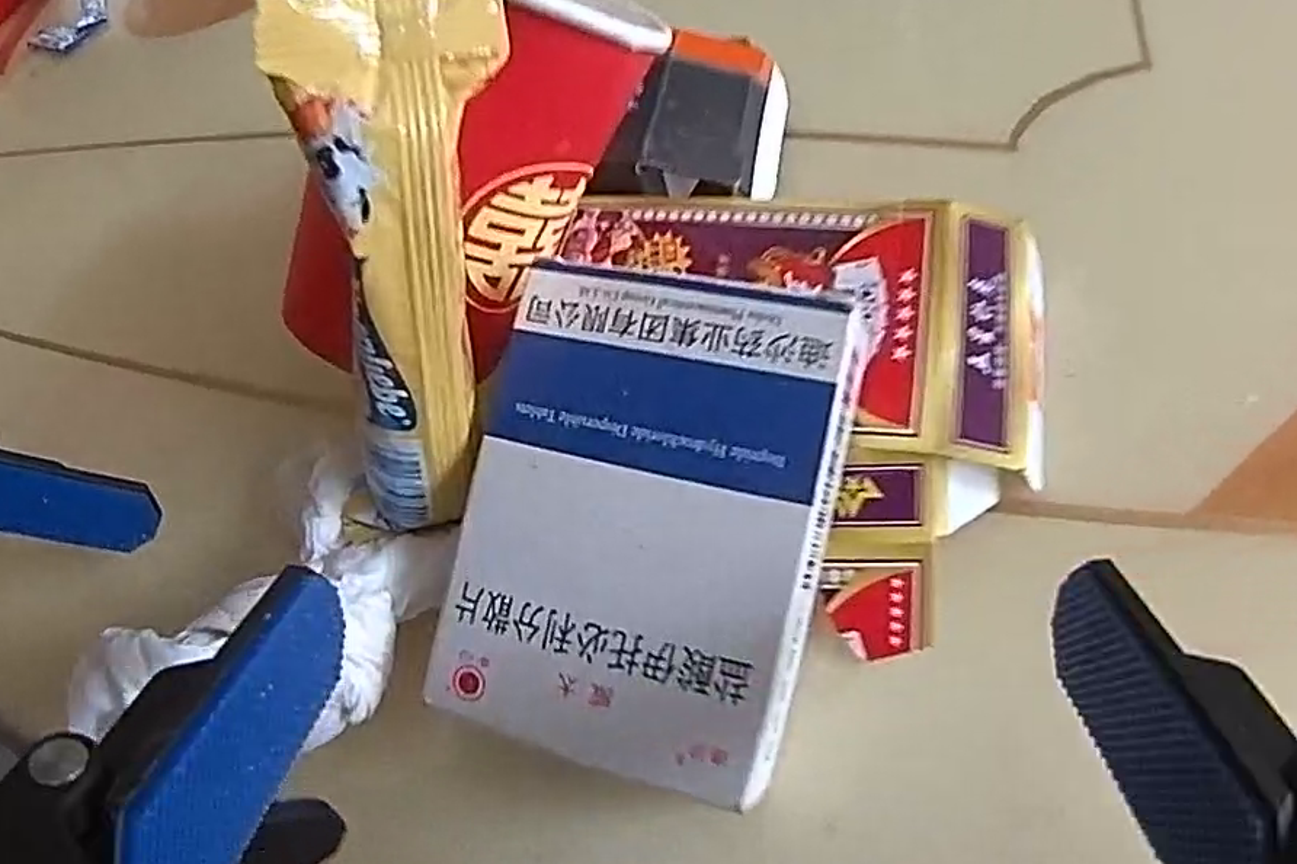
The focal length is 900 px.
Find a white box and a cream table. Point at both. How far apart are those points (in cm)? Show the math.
White box: at (650, 534), depth ≈ 14.1 cm
Cream table: at (1217, 156), depth ≈ 20.5 cm
Offset across the image ≈ 16.5 cm
Depth offset = 20.5 - 14.1 = 6.4 cm
Straight-line distance = sqrt(offset across the image^2 + depth offset^2) = sqrt(16.5^2 + 6.4^2) = 17.7 cm
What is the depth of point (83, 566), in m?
0.200
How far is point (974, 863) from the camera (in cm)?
12.7
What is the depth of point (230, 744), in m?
0.078
